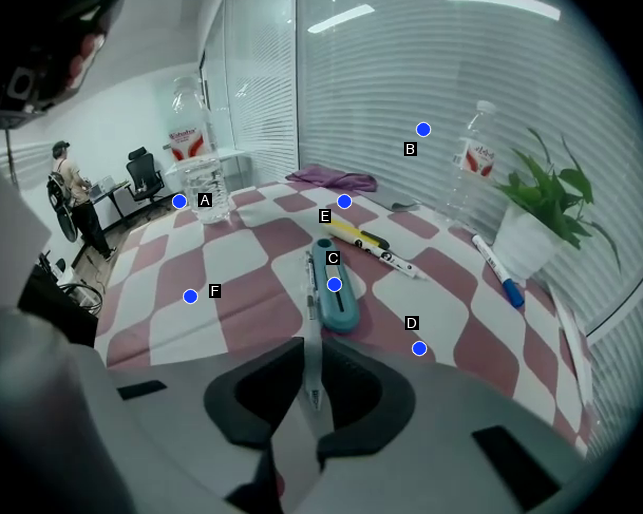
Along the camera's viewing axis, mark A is 2117 mm out.
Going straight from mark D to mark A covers 3395 mm.
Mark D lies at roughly 106 mm from the camera.
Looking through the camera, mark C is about 136 mm away.
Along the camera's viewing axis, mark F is 130 mm out.
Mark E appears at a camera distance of 306 mm.
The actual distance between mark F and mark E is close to 292 mm.
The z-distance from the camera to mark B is 275 mm.
